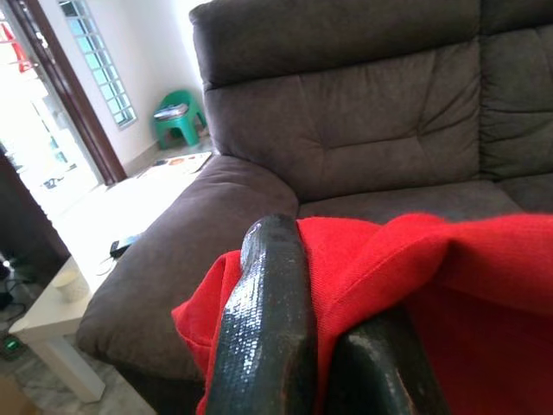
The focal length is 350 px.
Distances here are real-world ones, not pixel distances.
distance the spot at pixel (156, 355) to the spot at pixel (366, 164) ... 24.0 in
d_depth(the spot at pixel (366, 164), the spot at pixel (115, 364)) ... 13.4 in
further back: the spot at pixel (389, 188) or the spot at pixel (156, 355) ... the spot at pixel (389, 188)
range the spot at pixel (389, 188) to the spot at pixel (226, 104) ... 18.3 in
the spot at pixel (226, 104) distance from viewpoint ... 35.9 in
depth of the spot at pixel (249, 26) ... 32.8 in
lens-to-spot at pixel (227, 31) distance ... 33.5 in
